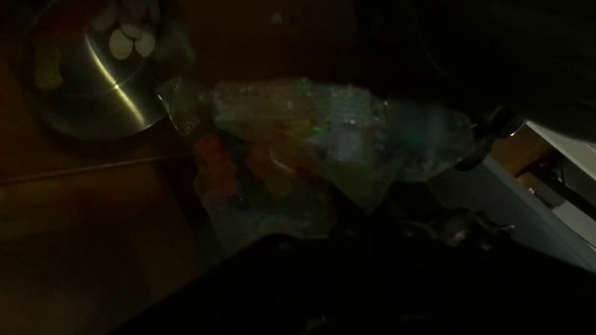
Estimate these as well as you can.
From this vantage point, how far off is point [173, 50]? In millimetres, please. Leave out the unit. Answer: 247
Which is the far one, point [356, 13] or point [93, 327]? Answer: point [356, 13]
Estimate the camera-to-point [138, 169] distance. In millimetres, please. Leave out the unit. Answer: 328
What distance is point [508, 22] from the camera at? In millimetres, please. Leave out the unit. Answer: 258
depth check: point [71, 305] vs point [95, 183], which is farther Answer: point [95, 183]
